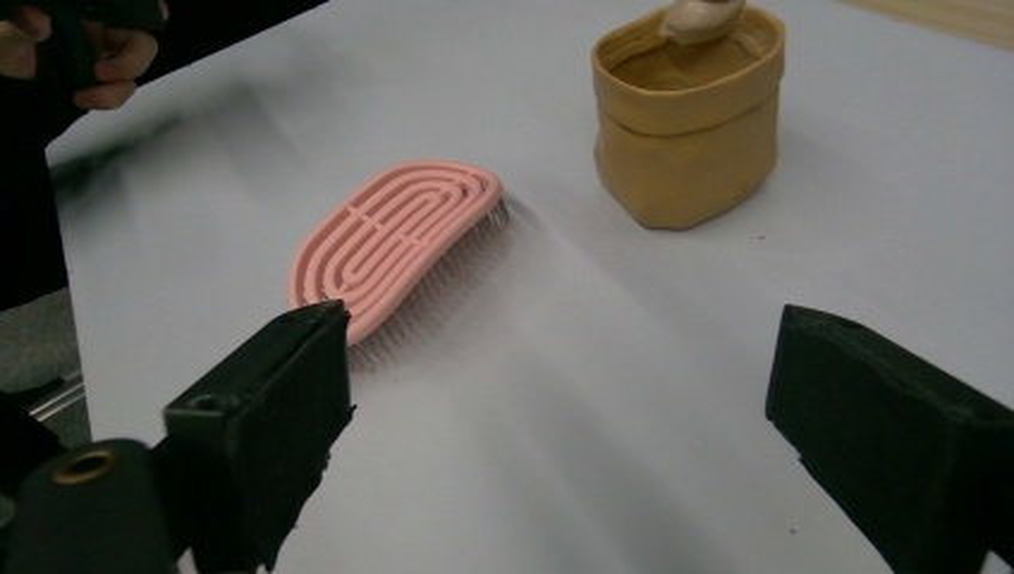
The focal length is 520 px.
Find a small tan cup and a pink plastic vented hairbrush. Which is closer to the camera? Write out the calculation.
Small tan cup: pixel (687, 96), depth ≈ 19.4 cm
Pink plastic vented hairbrush: pixel (426, 209), depth ≈ 24.5 cm
Compare the depths: 19.4 < 24.5
Closer: small tan cup
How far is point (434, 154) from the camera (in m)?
0.325
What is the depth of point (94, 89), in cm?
32.3
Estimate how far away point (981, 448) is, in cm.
6.1
